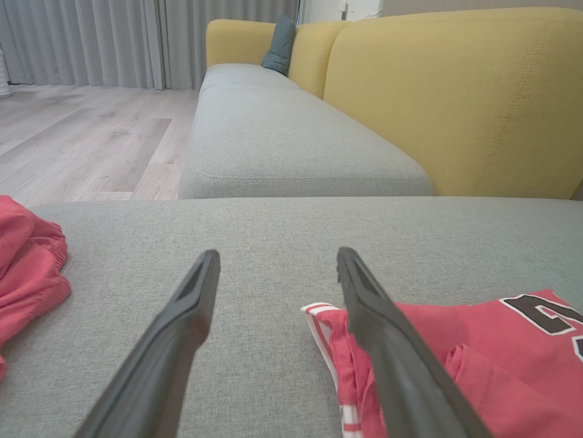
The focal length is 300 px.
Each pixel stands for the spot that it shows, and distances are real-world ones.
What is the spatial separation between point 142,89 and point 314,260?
3606 mm

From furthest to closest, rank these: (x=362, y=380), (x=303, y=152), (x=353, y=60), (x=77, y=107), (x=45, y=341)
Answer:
(x=77, y=107) → (x=353, y=60) → (x=303, y=152) → (x=45, y=341) → (x=362, y=380)

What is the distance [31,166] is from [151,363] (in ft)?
5.67

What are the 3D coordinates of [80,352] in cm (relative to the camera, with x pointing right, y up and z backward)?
(-14.5, -9.1, -18.9)

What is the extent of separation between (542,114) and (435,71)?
27.0 centimetres

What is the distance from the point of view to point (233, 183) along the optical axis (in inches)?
22.57

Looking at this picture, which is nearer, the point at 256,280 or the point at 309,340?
the point at 309,340

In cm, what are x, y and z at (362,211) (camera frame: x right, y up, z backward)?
(9.6, 1.0, -40.8)

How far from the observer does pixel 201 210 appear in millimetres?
382

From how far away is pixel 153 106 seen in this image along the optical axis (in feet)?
8.28

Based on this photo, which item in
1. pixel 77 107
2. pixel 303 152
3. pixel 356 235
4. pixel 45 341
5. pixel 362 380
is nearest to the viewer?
pixel 362 380

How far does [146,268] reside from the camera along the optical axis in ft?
0.87

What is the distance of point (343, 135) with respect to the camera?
79.9 centimetres

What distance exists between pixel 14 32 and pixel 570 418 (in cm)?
439.6

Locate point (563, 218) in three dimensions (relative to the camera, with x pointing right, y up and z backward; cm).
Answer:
(40.8, 0.1, -45.2)

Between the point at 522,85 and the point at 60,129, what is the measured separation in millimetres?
2266

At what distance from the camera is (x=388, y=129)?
943 millimetres

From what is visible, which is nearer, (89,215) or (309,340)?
(309,340)

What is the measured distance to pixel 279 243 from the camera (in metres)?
0.32

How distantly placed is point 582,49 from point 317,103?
2.664 ft

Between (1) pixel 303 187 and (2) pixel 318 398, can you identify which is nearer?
(2) pixel 318 398

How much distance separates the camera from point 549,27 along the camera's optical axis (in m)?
0.54

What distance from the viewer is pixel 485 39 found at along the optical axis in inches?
24.69
